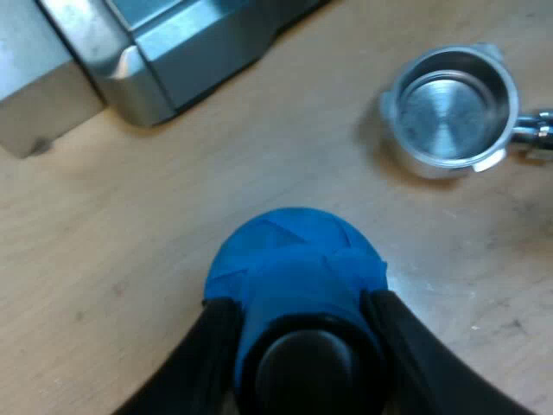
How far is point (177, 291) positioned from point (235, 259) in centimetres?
13.5

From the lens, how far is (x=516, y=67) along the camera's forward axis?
296 mm

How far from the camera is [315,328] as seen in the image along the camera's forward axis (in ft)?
0.278

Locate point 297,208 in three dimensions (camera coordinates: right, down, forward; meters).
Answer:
(0.004, -0.003, 0.142)

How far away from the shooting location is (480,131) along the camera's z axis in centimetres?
26.0

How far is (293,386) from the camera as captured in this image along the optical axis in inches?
3.28

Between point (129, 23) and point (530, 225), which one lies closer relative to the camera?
point (129, 23)

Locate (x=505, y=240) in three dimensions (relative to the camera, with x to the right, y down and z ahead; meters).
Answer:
(0.115, 0.011, 0.275)

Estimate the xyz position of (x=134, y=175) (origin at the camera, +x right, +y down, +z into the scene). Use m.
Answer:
(-0.079, -0.024, 0.277)

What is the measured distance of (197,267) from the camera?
0.267 m

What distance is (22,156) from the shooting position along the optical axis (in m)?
0.273

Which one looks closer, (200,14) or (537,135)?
(200,14)

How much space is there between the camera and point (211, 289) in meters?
0.140

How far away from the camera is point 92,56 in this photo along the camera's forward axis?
0.233 metres

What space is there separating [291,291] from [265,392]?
2.1 centimetres

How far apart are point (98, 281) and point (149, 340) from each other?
0.039m

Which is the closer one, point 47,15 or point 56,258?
point 47,15

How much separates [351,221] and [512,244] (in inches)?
3.33

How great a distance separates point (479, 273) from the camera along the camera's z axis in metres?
0.271

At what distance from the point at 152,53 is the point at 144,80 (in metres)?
0.013

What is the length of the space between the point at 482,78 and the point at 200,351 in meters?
0.218
